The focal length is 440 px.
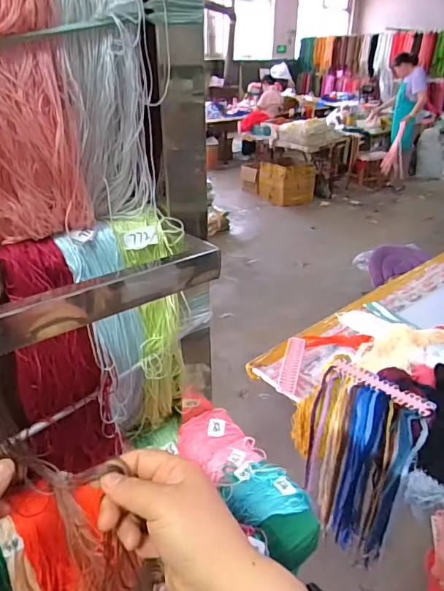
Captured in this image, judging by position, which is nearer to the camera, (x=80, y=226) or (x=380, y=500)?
(x=80, y=226)

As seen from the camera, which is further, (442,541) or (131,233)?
(442,541)

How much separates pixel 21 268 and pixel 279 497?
1.209 feet

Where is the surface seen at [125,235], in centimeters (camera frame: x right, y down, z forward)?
(-9.2, -5.8, 41.9)

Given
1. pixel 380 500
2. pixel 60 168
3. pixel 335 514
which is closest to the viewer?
pixel 60 168

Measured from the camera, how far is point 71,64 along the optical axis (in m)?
0.337

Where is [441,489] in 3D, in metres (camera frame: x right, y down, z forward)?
(0.508, 0.451, 1.016)

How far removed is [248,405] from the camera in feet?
7.199

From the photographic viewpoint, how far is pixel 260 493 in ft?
1.647

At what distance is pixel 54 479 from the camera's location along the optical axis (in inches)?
13.63

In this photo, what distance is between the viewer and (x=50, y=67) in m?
0.323

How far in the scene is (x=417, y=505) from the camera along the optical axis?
105.1 cm

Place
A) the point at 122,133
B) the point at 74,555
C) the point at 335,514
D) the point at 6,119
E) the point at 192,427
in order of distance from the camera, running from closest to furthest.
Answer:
the point at 6,119, the point at 122,133, the point at 74,555, the point at 192,427, the point at 335,514

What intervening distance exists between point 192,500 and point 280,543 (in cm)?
21.3

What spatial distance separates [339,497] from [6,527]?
104.3cm

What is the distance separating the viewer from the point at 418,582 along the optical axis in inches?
53.44

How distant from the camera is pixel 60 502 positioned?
48.7 cm

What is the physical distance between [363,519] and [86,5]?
1.340m

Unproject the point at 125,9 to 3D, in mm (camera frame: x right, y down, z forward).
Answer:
(-75, -223, 341)

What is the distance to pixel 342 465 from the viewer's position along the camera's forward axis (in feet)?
4.009

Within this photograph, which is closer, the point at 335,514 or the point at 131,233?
the point at 131,233

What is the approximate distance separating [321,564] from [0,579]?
1257 millimetres

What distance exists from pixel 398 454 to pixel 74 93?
111.2 centimetres
